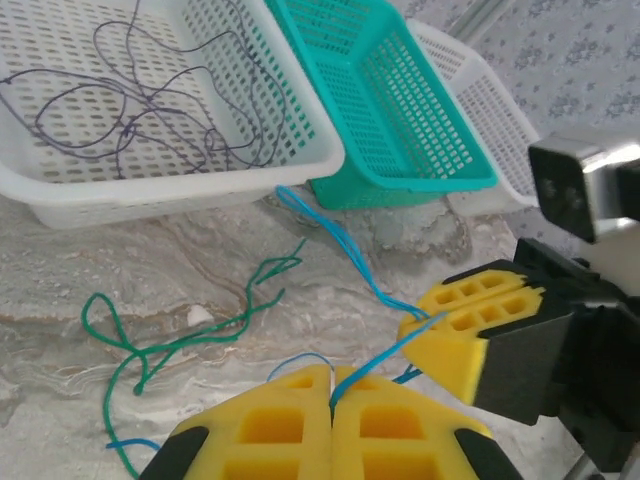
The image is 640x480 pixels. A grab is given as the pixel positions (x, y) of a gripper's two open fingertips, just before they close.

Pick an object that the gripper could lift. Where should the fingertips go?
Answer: [[134, 333], [173, 377]]

